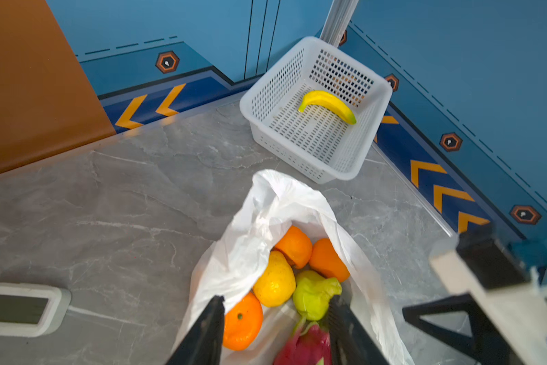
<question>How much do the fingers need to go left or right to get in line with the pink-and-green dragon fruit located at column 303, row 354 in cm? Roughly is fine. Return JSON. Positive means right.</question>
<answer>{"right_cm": 4}</answer>
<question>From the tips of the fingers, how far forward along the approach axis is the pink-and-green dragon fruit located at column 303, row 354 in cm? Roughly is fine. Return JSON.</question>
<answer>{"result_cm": 12}</answer>
